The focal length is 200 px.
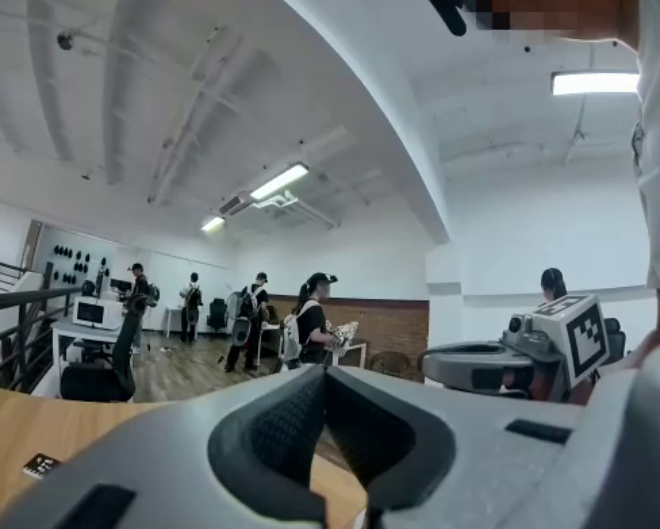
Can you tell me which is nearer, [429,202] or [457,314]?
[429,202]

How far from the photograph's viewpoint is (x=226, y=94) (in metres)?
1.842

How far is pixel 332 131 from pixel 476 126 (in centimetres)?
181.4

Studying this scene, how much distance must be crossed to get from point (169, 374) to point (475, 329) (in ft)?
13.918

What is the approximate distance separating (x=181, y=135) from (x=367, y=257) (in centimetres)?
352.7

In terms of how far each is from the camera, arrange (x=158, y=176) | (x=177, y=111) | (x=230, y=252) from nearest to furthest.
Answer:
(x=177, y=111), (x=158, y=176), (x=230, y=252)

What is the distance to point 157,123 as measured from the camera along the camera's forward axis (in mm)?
2130

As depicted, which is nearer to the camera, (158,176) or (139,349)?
(139,349)

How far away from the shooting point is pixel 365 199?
351.7 centimetres

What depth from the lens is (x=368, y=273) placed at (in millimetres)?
3347

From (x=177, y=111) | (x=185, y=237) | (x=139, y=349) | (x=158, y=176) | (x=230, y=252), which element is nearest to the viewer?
(x=177, y=111)

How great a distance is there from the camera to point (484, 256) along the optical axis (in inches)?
89.41

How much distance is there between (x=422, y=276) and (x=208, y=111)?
3691 millimetres

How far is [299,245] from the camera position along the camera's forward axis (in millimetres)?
4460

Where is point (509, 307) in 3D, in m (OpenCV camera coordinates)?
(2.197, 0.519, 2.024)

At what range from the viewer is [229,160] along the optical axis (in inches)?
118.60

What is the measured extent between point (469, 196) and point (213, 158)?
4.065 meters

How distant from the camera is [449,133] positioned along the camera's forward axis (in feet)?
6.915

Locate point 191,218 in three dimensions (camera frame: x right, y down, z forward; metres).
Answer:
(-4.025, -1.364, 5.150)

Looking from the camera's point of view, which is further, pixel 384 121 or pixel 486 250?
pixel 486 250

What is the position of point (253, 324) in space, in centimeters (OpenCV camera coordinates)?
(-137.3, 107.8, 344.3)

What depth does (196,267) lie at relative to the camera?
522.1cm

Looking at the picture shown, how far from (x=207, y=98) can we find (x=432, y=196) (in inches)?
107.62
